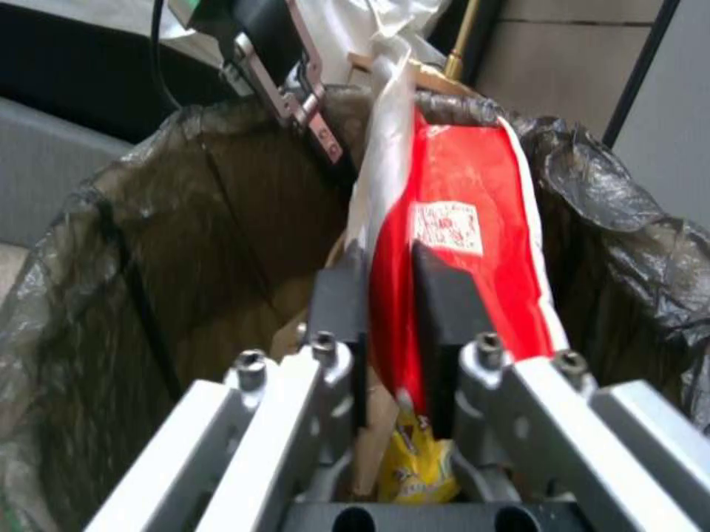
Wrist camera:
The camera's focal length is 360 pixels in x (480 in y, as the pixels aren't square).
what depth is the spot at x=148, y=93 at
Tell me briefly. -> It's about 0.60 m away.
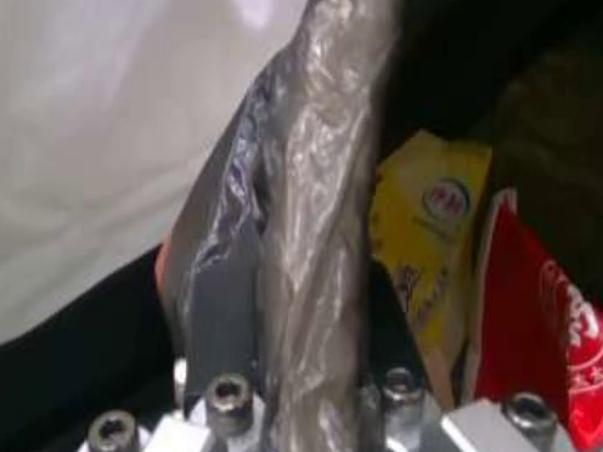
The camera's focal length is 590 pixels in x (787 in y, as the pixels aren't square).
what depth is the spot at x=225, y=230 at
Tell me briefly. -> It's about 0.13 m away.
